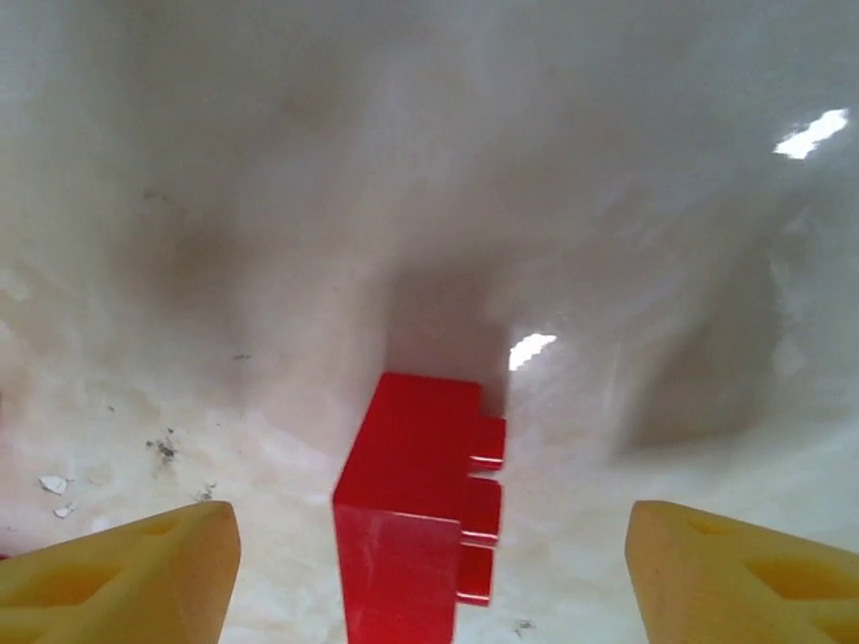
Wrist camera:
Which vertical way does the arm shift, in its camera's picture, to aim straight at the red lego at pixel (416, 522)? up
